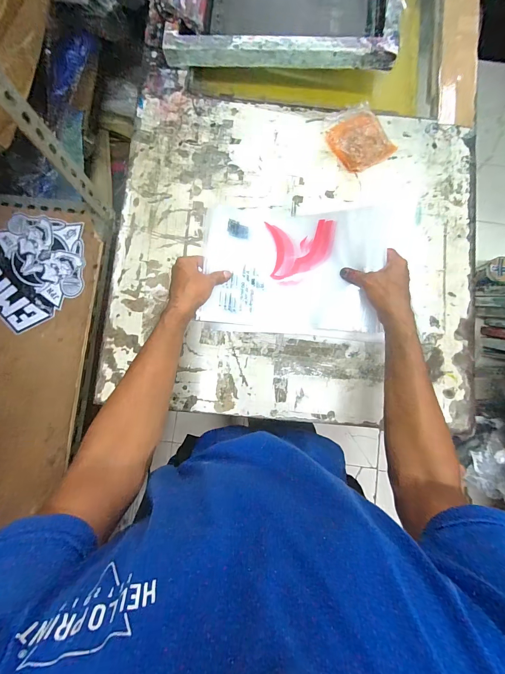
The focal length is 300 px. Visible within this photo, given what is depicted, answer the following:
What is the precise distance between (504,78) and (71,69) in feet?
6.022

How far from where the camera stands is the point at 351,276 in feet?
1.631

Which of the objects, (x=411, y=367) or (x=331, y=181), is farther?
(x=331, y=181)

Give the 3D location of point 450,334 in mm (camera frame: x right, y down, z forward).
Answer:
(381, -5, 586)

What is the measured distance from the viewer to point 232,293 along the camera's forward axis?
55.2 cm

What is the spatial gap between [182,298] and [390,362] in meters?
0.321

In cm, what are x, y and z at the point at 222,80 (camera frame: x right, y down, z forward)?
(-6.8, -59.0, 70.1)

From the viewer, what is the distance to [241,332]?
58.6 centimetres

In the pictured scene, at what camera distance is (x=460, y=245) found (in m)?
0.605

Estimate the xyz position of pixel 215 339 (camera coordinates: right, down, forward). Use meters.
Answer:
(-0.071, 0.004, 0.583)

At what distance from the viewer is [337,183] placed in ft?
2.023

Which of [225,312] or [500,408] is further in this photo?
[500,408]

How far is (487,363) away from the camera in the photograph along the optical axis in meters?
1.289

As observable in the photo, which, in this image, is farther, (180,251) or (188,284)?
(180,251)

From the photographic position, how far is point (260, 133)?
2.057 feet

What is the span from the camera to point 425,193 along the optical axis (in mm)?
617

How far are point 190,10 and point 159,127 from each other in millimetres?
219

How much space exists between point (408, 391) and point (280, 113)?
59.6 centimetres

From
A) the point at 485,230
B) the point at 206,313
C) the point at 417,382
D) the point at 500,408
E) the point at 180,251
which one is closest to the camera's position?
the point at 417,382

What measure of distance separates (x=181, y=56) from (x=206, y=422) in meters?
1.174

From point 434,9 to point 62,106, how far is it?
0.866 metres

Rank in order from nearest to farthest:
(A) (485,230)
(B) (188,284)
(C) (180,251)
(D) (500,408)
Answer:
1. (B) (188,284)
2. (C) (180,251)
3. (D) (500,408)
4. (A) (485,230)

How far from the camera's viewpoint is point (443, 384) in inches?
22.68
